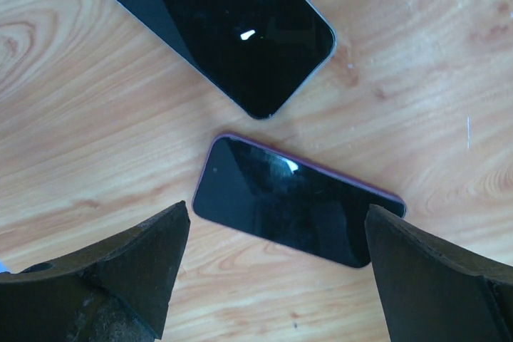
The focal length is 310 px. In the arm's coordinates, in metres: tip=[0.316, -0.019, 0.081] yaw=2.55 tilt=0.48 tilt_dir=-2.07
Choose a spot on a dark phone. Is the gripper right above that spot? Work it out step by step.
Dark phone: at (266, 194)
Spot straight below the gripper: (282, 161)
Error right in the picture ≈ -0.010 m
Error up in the picture ≈ -0.026 m
Picture right, in the arm's axes = (cos(yaw), sin(yaw)) = (cos(2.55), sin(2.55)) = (-0.830, 0.558)
Picture up, in the arm's axes = (-sin(yaw), cos(yaw)) = (-0.558, -0.830)
Move = error right · picture right + error up · picture up = -0.010 · (-0.830, 0.558) + (-0.026) · (-0.558, -0.830) = (0.023, 0.016) m
Target = tip + move = (0.316, -0.019) + (0.023, 0.016) = (0.339, -0.003) m
Length of the move = √(0.023² + 0.016²) = 0.028 m
Lined up (within 0.02 m)? 0.028 ≥ 0.02, so no
